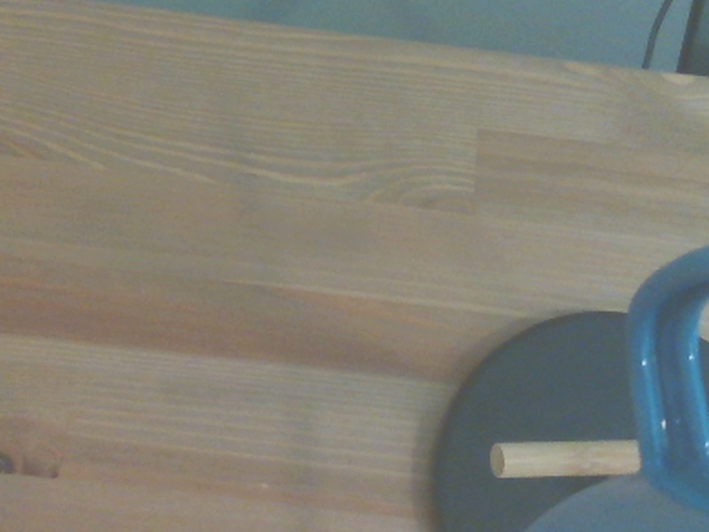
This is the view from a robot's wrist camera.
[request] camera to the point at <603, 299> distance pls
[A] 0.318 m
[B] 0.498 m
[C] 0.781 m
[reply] B
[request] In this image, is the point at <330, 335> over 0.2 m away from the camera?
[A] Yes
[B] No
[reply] A
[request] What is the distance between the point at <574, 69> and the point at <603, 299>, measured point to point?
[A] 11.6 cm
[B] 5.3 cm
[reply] A
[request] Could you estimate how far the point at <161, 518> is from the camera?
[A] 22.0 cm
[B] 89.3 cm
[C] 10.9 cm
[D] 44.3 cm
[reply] D
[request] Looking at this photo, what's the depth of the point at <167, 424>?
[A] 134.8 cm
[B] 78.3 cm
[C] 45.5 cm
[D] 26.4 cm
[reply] C
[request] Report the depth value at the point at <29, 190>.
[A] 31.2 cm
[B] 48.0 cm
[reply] B
